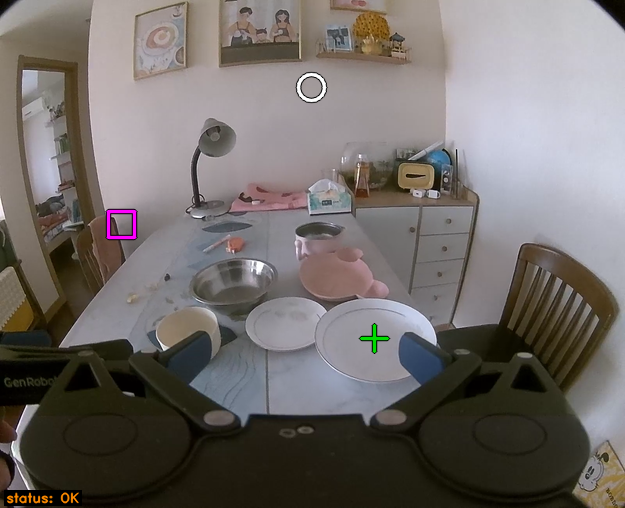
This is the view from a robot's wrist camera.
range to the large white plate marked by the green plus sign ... 50.4 centimetres
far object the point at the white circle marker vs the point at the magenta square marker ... the point at the magenta square marker
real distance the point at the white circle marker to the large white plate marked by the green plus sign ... 118.4 centimetres
